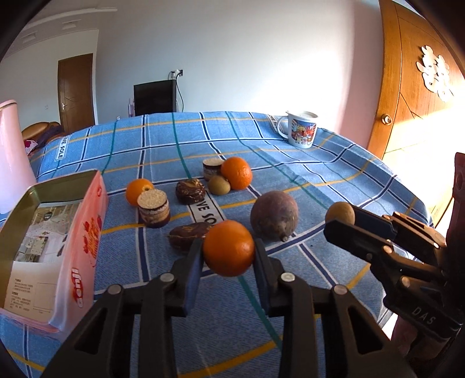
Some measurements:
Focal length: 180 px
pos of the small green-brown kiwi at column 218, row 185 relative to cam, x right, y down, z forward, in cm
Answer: (-1.1, -1.7, 22.7)
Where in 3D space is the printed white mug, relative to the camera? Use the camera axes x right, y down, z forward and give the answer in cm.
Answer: (19.6, -20.2, 41.1)
